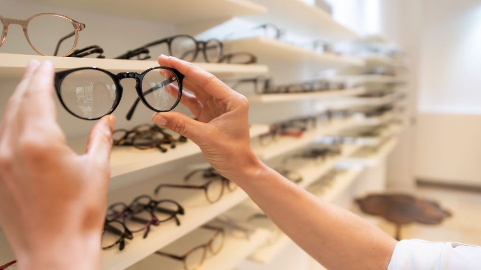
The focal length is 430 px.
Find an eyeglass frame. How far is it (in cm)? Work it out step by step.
Position in the image: (120, 88)
Opposite edges: (56, 88), (182, 87)
Size in pixels = sqrt((182 - 56)^2 + (88 - 87)^2) = 126 px
Actual size: about 13.8 cm
Depth = focal length * actual size / size in pixels = 430 * 13.8 / 126 = 47.1 cm
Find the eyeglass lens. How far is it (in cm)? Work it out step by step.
Position in the image: (88, 93)
Opposite edges: (60, 88), (116, 98)
Size in pixels = sqrt((116 - 60)^2 + (98 - 88)^2) = 57 px
Actual size: about 6.1 cm
Depth = focal length * actual size / size in pixels = 430 * 6.1 / 57 = 46.0 cm
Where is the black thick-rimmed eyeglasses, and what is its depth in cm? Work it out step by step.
Position in the image: (109, 90)
Opposite edges: (57, 92), (181, 88)
Size in pixels = sqrt((181 - 57)^2 + (92 - 88)^2) = 124 px
Actual size: about 13.5 cm
Depth = focal length * actual size / size in pixels = 430 * 13.5 / 124 = 46.8 cm
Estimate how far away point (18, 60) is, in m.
0.420
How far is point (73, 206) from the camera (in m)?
0.355
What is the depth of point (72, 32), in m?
0.513
